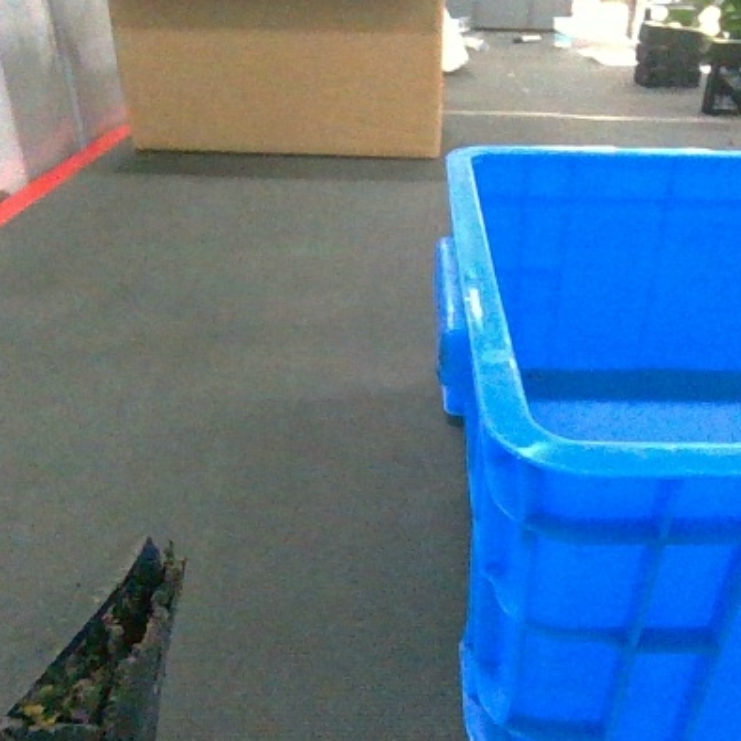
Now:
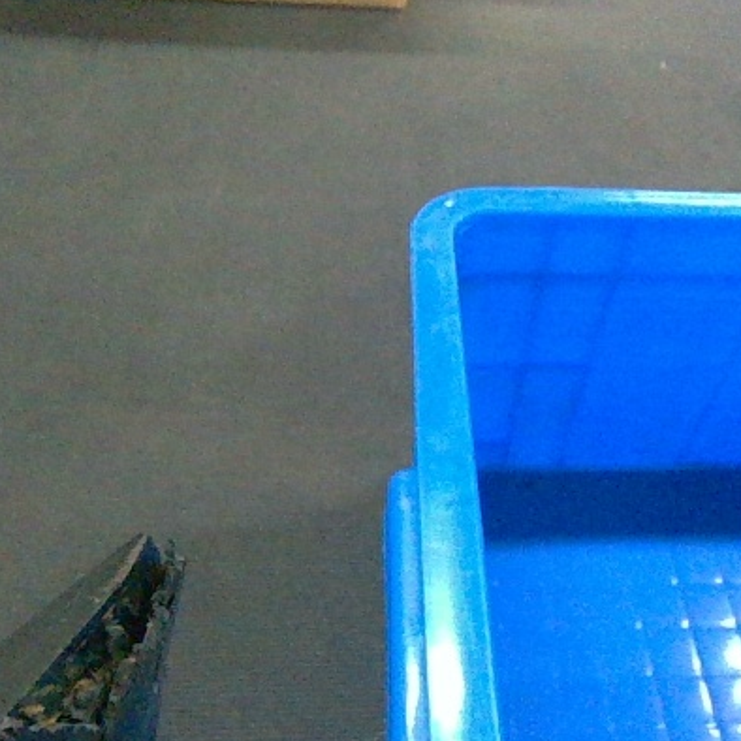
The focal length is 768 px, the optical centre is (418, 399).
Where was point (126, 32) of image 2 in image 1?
[233, 172]
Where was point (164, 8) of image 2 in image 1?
[259, 159]
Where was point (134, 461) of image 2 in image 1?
[253, 370]
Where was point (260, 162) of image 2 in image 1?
[334, 235]
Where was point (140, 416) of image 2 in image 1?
[255, 351]
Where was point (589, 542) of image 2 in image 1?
[570, 402]
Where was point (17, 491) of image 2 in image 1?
[175, 382]
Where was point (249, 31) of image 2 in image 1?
[322, 171]
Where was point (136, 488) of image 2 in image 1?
[255, 382]
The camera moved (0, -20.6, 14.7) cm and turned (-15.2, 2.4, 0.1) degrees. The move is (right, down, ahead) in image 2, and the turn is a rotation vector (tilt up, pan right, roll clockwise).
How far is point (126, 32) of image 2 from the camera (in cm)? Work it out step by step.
Match in image 1: (233, 172)
Lens distortion: small
With the camera's turn undone = (233, 172) rotated by (15.2, -2.4, -0.1) degrees = (172, -79)
Disparity in y = -79 − 32 = -111 px
Pixels from centre = -79 − 399 = -478 px
Depth = (focal length × move down − pixels from centre × move ahead) ÷ disparity = (768 × (-20.6) − (-478) × 14.7) ÷ (-111) = (-15820.8 − (-7026.6)) ÷ (-111) = -8794.2 ÷ (-111) = 79.2 cm
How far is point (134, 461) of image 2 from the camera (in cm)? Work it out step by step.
Match in image 1: (253, 370)
Lens distortion: small
With the camera's turn undone = (253, 370) rotated by (15.2, -2.4, -0.1) degrees = (210, 158)
Disparity in y = 158 − 461 = -303 px
Pixels from centre = 158 − 399 = -241 px
Depth = (focal length × move down − pixels from centre × move ahead) ÷ disparity = (768 × (-20.6) − (-241) × 14.7) ÷ (-303) = (-15820.8 − (-3542.7)) ÷ (-303) = -12278.1 ÷ (-303) = 40.5 cm
